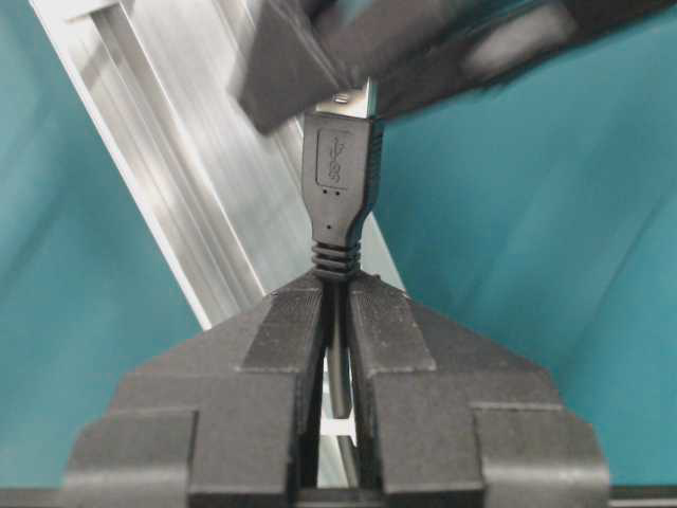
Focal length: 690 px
- If I drew a straight line from pixel <61, 431> to the silver rail @ <202, 170>, how long would it be, in mm?
- ~92 mm
- Is the silver rail @ <202, 170> further away from the camera than pixel <645, 177>? Return a boolean.
- False
- Need depth of pixel <269, 478> from the camera. [mm]
- About 68 mm.
- Find the real distance, not the image one, between pixel <269, 478> and pixel <656, 159>. [mm]
- Straight line: 243 mm.
- Depth to pixel <61, 431>, please. [mm]
- 210 mm, roughly.
